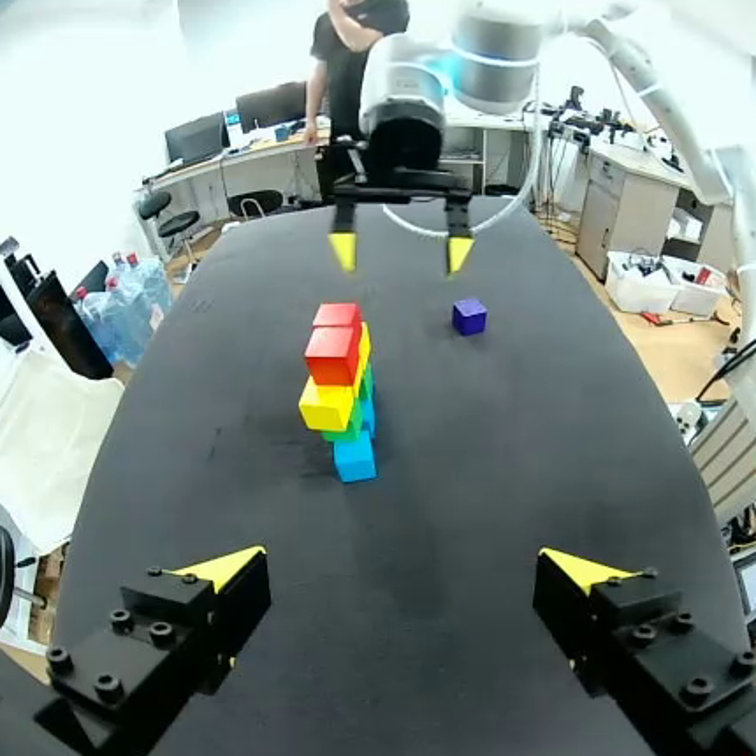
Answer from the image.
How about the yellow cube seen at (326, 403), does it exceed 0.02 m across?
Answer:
yep
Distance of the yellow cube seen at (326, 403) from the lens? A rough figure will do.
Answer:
26 cm
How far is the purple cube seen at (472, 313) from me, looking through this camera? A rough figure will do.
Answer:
40 cm
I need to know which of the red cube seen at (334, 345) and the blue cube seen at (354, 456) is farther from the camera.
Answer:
the blue cube
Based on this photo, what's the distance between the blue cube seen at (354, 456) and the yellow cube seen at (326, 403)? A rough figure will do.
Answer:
6 cm
